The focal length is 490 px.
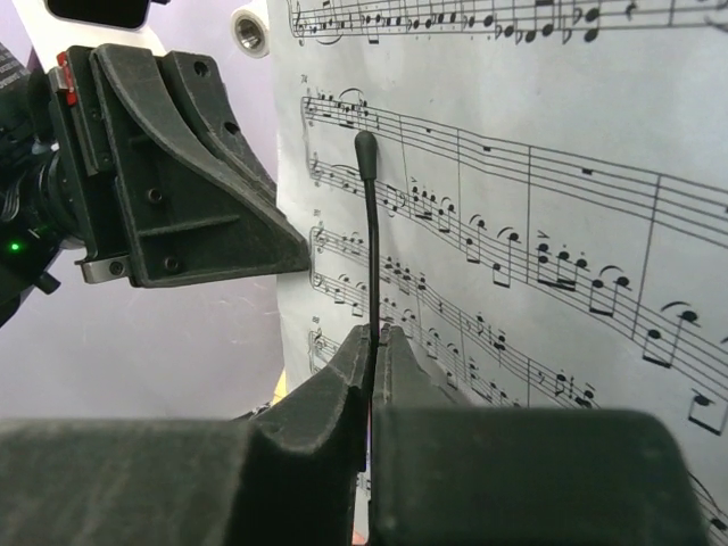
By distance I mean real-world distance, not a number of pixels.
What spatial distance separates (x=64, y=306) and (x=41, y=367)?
0.357ft

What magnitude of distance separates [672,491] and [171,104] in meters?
0.227

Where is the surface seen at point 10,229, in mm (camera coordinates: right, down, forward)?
(-190, -24, 279)

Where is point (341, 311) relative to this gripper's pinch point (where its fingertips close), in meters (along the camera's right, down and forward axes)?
(-0.012, -0.005, 0.038)

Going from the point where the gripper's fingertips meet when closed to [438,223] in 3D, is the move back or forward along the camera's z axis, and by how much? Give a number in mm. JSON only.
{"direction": "back", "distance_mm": 27}

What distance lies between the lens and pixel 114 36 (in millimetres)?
231

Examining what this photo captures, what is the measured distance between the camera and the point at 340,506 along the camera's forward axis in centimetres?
6.0

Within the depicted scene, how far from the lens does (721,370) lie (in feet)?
0.219

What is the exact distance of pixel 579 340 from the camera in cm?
9.1

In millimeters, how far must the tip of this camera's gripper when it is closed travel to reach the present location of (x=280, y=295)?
74

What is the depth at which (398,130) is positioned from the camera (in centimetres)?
12.6

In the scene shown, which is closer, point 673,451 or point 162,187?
point 673,451

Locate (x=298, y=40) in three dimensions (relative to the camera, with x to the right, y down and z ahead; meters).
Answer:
(-0.020, -0.072, 0.154)

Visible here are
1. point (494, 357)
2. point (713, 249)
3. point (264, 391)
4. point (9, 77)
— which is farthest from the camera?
point (264, 391)

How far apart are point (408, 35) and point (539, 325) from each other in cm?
7.0

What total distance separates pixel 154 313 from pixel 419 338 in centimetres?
71.2

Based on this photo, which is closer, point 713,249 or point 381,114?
point 713,249

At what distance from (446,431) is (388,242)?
119 millimetres

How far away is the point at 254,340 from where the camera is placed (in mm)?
865

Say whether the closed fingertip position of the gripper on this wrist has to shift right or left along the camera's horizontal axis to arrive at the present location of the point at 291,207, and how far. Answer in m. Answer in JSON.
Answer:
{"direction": "left", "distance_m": 0.031}

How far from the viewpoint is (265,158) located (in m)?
0.722

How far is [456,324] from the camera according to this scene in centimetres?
12.8

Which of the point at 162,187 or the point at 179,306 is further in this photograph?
the point at 179,306

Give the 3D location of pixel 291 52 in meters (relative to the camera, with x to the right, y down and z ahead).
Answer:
(-0.023, -0.070, 0.160)

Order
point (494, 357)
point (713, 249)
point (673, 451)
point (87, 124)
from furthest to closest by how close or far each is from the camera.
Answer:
point (87, 124) → point (494, 357) → point (713, 249) → point (673, 451)

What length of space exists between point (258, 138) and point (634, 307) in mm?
685

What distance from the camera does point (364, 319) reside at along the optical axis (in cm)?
17.8
